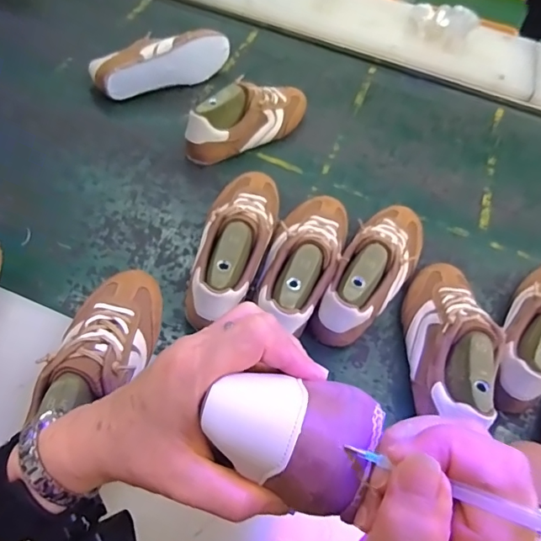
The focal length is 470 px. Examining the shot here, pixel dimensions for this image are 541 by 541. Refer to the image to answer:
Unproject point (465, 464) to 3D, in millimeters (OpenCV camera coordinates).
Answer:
(69, 69, 168)

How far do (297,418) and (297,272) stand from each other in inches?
14.07

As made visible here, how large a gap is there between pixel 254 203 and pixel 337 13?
2.464 ft

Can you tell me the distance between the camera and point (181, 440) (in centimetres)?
21.9

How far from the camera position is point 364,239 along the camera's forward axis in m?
0.63

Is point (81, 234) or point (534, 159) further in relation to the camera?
point (534, 159)

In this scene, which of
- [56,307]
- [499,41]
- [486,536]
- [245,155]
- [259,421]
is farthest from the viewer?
[499,41]

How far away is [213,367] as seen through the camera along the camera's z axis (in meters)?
0.21

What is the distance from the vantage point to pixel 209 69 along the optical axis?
36.69 inches

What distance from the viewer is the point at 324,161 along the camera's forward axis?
853mm

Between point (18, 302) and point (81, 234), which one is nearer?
point (18, 302)

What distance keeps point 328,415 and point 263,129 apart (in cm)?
68.4

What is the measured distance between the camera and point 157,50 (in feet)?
2.78

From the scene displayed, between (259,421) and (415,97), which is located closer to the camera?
(259,421)

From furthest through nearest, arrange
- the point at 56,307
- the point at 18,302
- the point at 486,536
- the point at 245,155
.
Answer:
the point at 245,155 → the point at 56,307 → the point at 18,302 → the point at 486,536

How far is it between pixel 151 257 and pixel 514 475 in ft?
1.80

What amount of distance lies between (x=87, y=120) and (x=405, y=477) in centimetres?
80.5

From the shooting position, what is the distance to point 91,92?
33.80 inches

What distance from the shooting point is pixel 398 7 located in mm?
1169

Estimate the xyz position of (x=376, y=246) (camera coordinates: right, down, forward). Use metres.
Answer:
(0.130, -0.028, 0.606)

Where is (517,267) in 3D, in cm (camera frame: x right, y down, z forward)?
(38.1, -0.1, 77.4)

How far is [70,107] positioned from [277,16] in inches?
23.29

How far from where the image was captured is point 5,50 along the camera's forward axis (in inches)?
35.72
